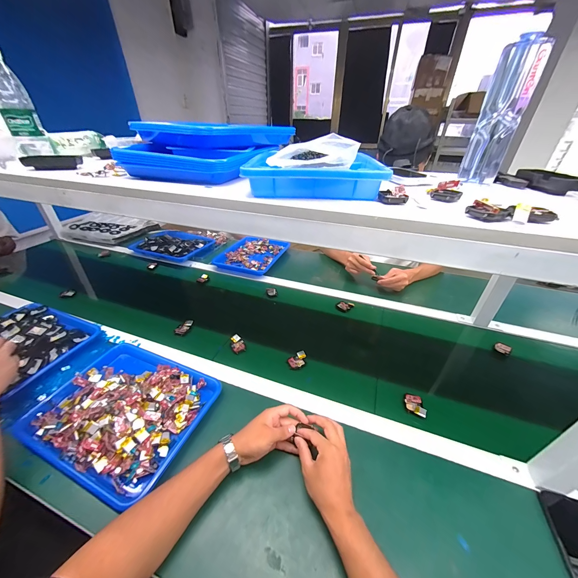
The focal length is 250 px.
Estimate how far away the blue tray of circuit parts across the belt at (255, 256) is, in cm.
113.7
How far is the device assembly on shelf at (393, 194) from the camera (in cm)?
36.7
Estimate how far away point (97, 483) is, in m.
0.50
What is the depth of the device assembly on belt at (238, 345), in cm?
69.0
